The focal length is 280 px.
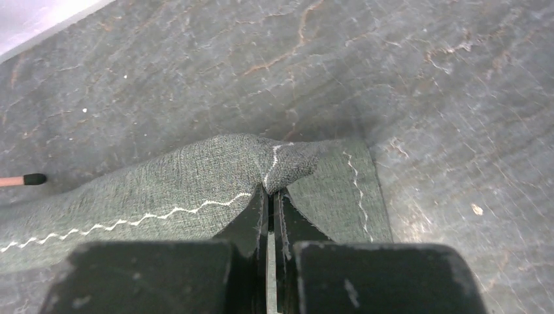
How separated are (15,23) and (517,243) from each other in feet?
2.496

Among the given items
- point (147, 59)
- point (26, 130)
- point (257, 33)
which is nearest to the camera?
point (257, 33)

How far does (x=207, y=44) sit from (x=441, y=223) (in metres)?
0.336

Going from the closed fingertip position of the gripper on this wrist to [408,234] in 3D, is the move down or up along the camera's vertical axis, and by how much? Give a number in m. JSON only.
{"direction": "down", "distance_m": 0.057}

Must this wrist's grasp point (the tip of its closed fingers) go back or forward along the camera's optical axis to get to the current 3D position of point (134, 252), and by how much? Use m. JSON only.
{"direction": "back", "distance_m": 0.116}

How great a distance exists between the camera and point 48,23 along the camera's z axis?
483 millimetres

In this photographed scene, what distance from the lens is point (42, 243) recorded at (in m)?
0.214

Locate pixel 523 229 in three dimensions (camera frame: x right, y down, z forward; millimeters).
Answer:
(212, 61, 239)

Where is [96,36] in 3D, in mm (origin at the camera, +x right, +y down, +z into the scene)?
(-282, -190, 441)

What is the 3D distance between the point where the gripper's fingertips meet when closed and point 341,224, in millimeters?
154

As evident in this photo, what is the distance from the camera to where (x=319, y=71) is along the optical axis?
30.8 cm

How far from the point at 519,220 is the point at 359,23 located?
0.236 m

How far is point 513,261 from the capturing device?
241 millimetres

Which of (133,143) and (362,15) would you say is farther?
(133,143)

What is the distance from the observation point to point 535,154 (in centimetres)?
23.8

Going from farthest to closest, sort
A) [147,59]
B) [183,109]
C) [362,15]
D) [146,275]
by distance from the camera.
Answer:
[147,59] > [183,109] > [362,15] > [146,275]

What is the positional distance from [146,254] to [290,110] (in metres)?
0.296

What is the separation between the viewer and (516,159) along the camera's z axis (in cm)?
24.3

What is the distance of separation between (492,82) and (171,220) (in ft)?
0.954

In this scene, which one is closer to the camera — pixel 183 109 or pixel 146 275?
pixel 146 275

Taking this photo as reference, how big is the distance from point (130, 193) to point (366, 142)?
0.718 feet

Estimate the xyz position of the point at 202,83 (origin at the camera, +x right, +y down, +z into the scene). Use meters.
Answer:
(-0.094, -0.096, 0.364)

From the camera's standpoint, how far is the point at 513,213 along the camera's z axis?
243 mm

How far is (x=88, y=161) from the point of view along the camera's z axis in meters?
0.440

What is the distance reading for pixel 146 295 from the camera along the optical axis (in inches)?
1.19

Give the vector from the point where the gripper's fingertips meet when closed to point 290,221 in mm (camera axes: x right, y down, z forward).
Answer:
(6, 4, -57)

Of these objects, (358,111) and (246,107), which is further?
(246,107)
